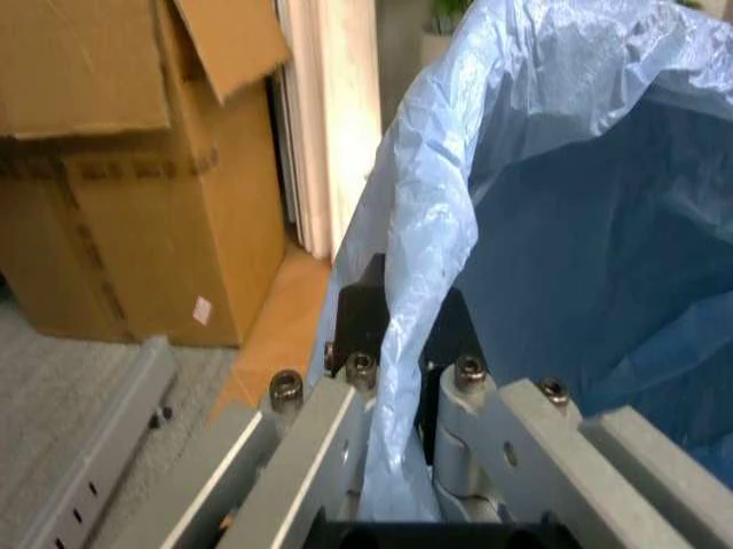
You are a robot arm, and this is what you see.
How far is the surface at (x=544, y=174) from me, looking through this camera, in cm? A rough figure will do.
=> 18
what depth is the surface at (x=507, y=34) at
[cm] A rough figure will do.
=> 12
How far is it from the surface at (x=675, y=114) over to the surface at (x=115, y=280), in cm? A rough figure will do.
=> 88
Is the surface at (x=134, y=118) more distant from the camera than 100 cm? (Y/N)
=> N
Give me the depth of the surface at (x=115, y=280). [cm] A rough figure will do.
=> 75
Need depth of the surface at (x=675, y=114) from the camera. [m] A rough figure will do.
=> 0.16
